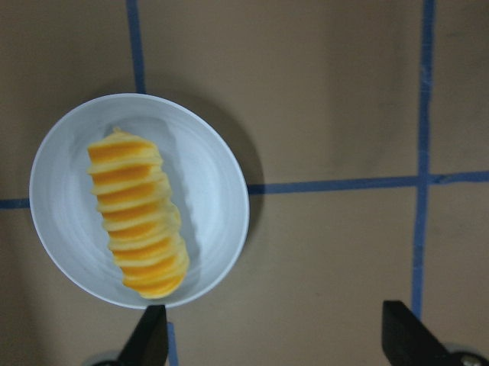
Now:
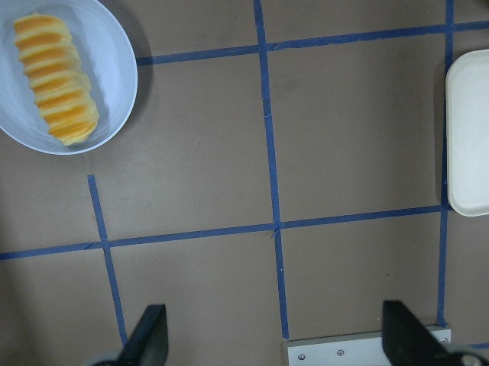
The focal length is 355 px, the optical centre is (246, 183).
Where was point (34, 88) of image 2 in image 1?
[109, 231]
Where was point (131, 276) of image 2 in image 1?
out of view
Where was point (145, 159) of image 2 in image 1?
[242, 310]
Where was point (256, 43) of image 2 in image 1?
[415, 173]
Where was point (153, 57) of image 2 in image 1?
[267, 185]
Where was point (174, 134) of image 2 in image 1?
[284, 282]
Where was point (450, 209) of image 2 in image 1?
out of view
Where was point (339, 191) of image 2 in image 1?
out of view
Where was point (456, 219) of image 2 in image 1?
out of view
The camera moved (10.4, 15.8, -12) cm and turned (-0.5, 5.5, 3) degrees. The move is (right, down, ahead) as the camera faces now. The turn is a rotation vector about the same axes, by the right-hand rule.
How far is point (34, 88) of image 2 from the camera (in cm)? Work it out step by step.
In image 1: (109, 231)
Lens distortion: small
Corrected for the turn = (109, 231) rotated by (0.5, -5.5, -3) degrees = (71, 238)
Parallax in y = 238 - 88 = 150 px
Pixels from centre = 238 - 183 = 55 px
Depth = (focal length * move down - pixels from centre * move ahead) / parallax = (355 * 15.8 - 55 * (-12)) / 150 = (5609 - (-660)) / 150 = 6269 / 150 = 41.8 cm
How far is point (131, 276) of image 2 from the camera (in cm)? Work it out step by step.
In image 1: out of view, so can't triangulate
Estimated depth ≈ 51.9 cm
